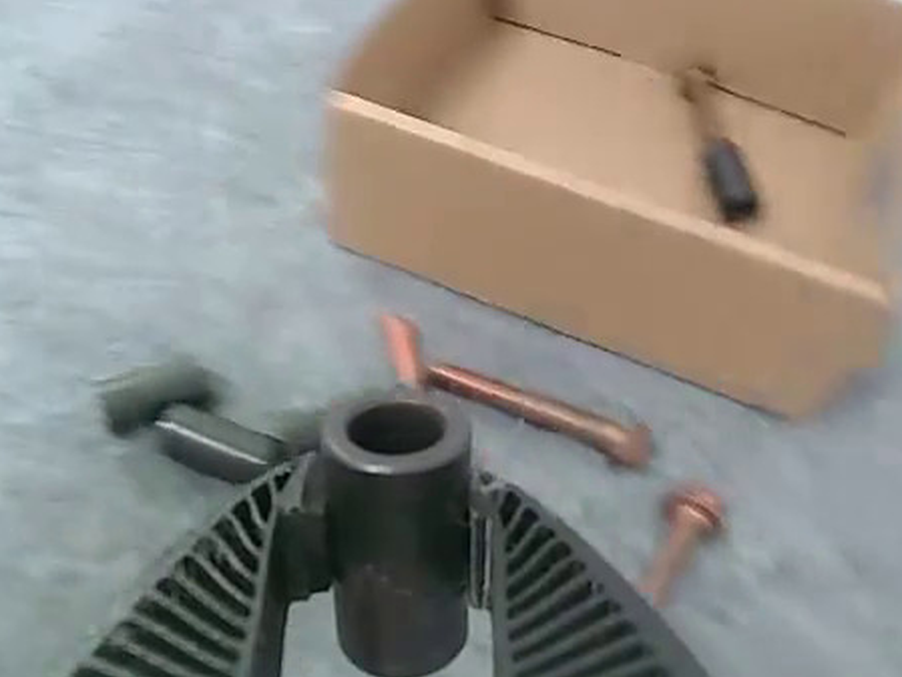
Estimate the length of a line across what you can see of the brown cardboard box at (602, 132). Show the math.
Real span ≈ 19.8 cm
Endpoints: (354, 54), (901, 226)
Span in the image = √((901 − 354)² + (226 − 54)²) = 573 px
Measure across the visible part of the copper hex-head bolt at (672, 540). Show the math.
Real span ≈ 3.5 cm
Endpoints: (643, 580), (710, 492)
Span in the image = √((710 − 643)² + (580 − 492)²) = 111 px
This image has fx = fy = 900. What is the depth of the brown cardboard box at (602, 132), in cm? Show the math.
Depth = focal length × real span / span in the image = 900 × 19.8 / 573 = 31.1 cm
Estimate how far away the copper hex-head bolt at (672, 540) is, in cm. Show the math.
Depth = focal length × real span / span in the image = 900 × 3.5 / 111 = 28.4 cm
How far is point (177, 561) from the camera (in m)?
0.104
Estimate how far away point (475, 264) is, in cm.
32.7
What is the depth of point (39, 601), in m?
0.253
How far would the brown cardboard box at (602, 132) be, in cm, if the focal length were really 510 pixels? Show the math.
Depth = focal length × real span / span in the image = 510 × 19.8 / 573 = 17.6 cm
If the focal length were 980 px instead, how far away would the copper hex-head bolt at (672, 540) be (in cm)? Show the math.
Depth = focal length × real span / span in the image = 980 × 3.5 / 111 = 30.9 cm
